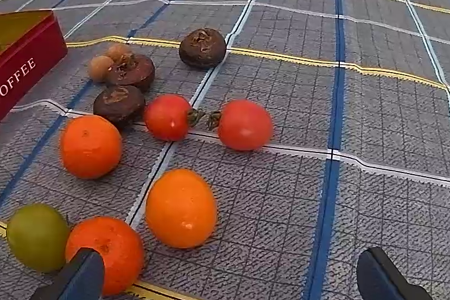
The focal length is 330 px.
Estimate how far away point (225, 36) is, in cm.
31.6
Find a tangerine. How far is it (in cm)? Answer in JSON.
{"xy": [179, 204], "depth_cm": 15.5}
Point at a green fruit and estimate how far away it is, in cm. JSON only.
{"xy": [38, 231], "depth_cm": 14.6}
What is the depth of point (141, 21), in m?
0.35
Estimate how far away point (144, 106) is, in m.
0.23
